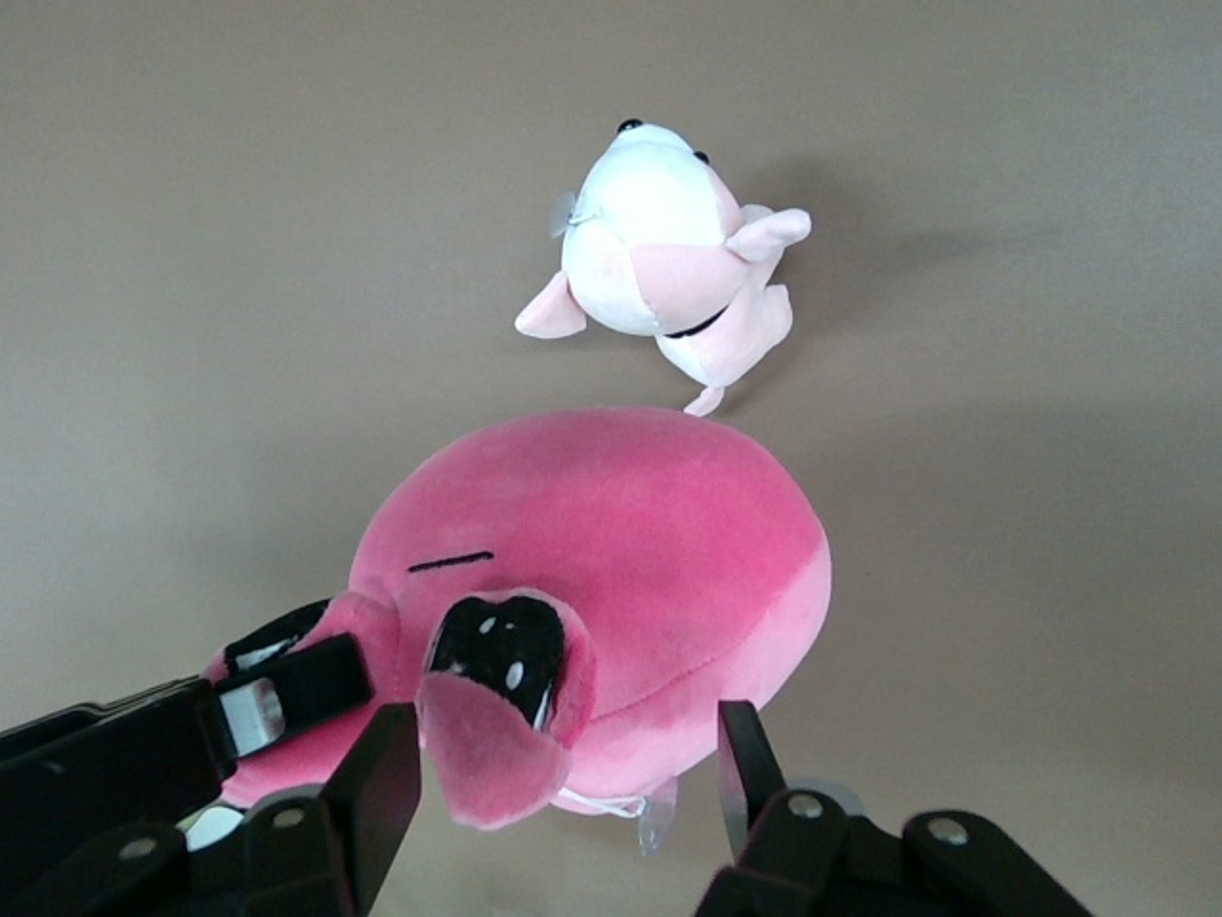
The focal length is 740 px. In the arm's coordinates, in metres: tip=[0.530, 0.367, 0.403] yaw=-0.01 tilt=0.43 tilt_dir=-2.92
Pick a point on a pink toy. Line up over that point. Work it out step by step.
Pink toy: pixel (579, 577)
Where the gripper would land: (645, 641)
Offset right in the image ≈ -0.020 m
Offset up in the image ≈ 0.016 m
Image right, in the arm's axes = (cos(yaw), sin(yaw)) = (cos(-0.01), sin(-0.01)) = (1.000, -0.010)
Image up, in the arm's axes = (-sin(yaw), cos(yaw)) = (0.010, 1.000)
Move = offset right × image right + offset up × image up = -0.020 × (1.000, -0.010) + 0.016 × (0.010, 1.000) = (-0.020, 0.016) m
Target = tip + move = (0.530, 0.367) + (-0.020, 0.016) = (0.510, 0.383) m
Length of the move = √((-0.020)² + 0.016²) = 0.026 m
Lined up already (within 0.02 m)? 0.026 ≥ 0.02, so no
